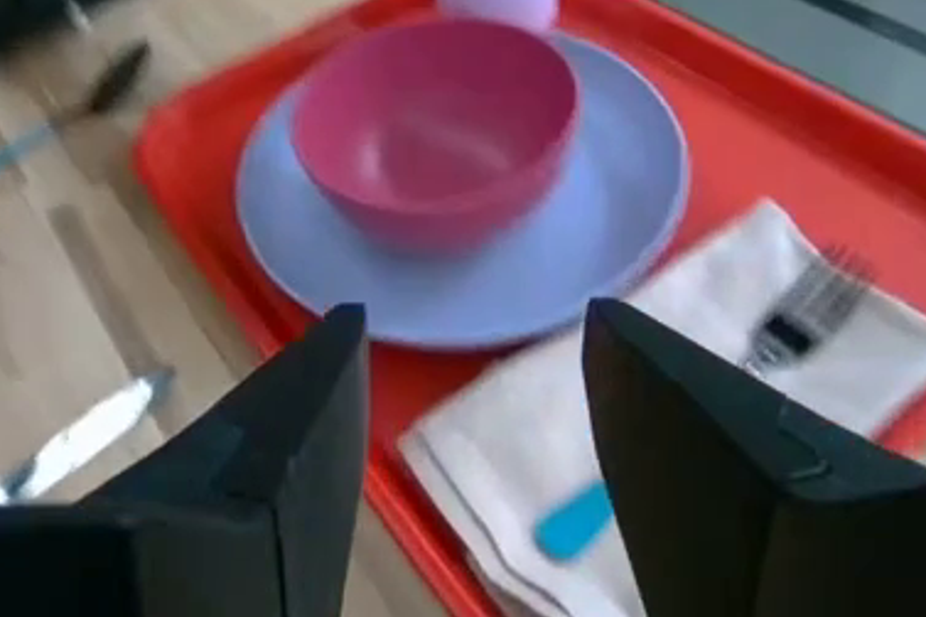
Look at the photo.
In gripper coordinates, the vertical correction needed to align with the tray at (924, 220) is 105 mm down.
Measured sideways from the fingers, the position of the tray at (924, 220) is 272 mm to the right.
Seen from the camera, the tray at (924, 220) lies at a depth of 422 mm.
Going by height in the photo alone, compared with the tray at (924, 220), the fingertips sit lower.
